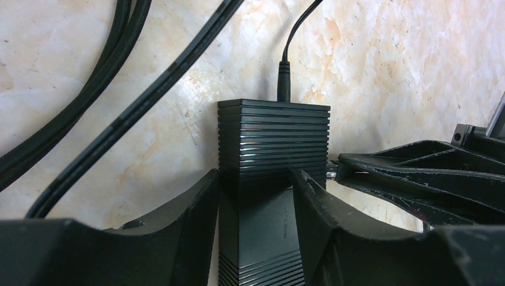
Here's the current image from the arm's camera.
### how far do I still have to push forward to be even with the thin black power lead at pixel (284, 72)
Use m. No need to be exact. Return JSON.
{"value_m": 0.05}

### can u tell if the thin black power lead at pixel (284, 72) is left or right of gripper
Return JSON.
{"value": "right"}

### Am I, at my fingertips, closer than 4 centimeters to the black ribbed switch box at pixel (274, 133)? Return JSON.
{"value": true}

